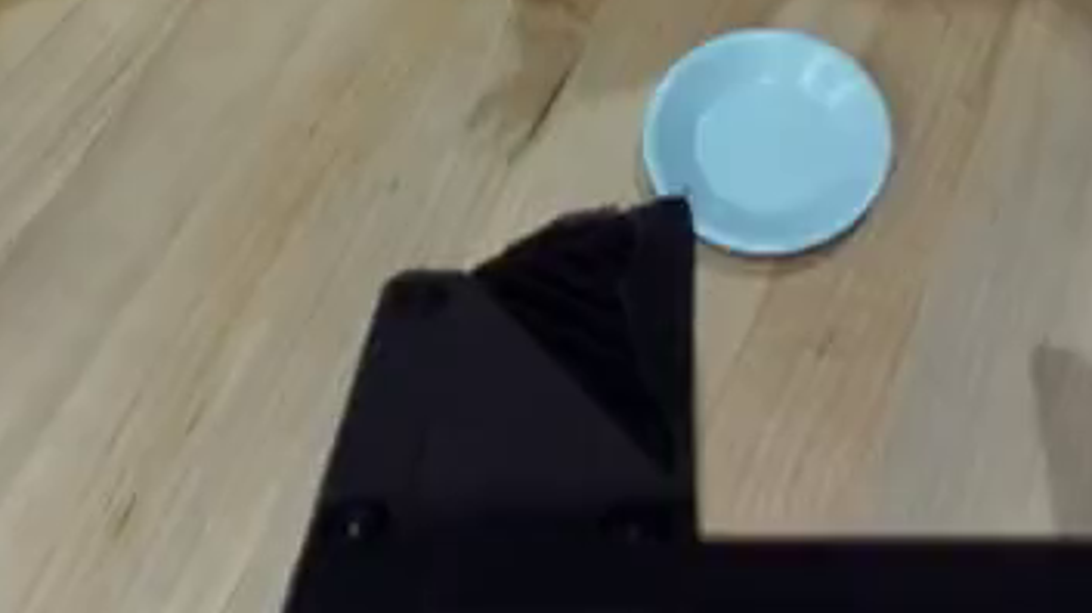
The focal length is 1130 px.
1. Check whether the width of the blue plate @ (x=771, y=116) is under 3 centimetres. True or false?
false
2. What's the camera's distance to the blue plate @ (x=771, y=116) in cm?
37 centimetres.
